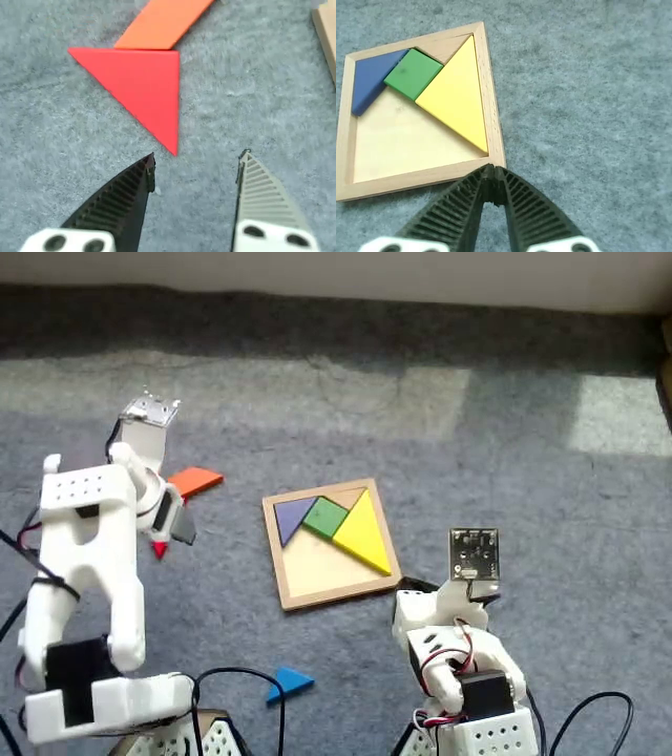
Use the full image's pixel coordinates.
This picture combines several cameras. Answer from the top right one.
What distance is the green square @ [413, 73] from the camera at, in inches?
7.0
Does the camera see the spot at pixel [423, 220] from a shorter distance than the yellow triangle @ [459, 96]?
yes
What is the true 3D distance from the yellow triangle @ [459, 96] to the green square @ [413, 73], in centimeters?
4.3
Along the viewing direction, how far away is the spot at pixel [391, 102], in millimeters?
183
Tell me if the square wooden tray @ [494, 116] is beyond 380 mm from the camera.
no
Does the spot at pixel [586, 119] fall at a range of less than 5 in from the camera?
no
